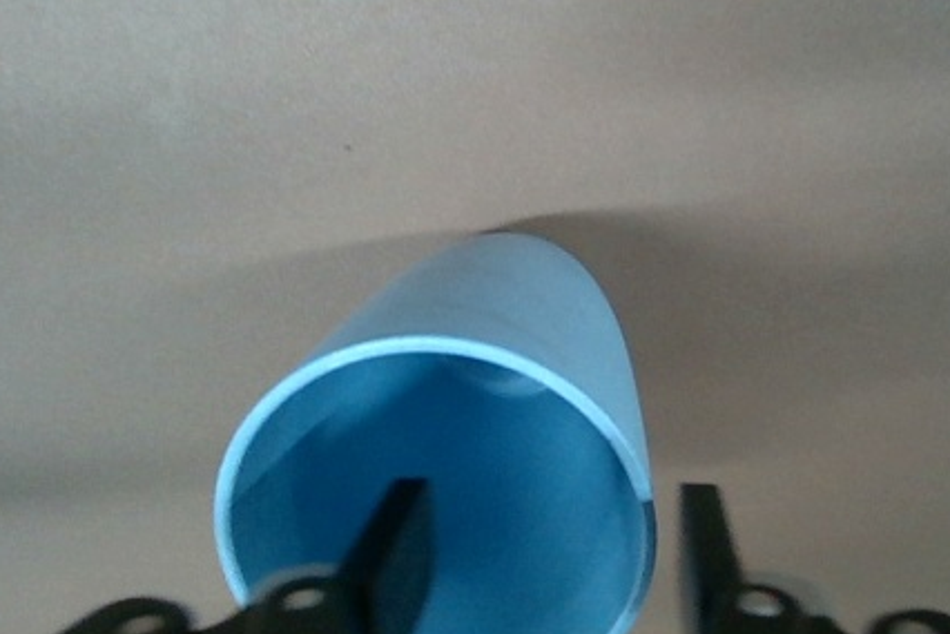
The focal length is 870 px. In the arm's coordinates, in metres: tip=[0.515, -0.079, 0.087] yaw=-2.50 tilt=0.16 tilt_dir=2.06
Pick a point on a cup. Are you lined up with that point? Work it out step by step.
Cup: pixel (478, 380)
Going straight down, the gripper lands at: (579, 366)
Error right in the picture ~ -0.031 m
Error up in the picture ~ -0.004 m
Picture right, in the arm's axes = (cos(yaw), sin(yaw)) = (cos(-2.50), sin(-2.50)) = (-0.801, -0.598)
Picture up, in the arm's axes = (-sin(yaw), cos(yaw)) = (0.598, -0.801)
Move = error right * picture right + error up * picture up = -0.031 * (-0.801, -0.598) + (-0.004) * (0.598, -0.801) = (0.022, 0.022) m
Target = tip + move = (0.515, -0.079) + (0.022, 0.022) = (0.537, -0.057) m
Distance to move = sqrt(0.022**2 + 0.022**2) = 0.031 m
Lined up (within 0.02 m)? 0.031 >= 0.02, so no
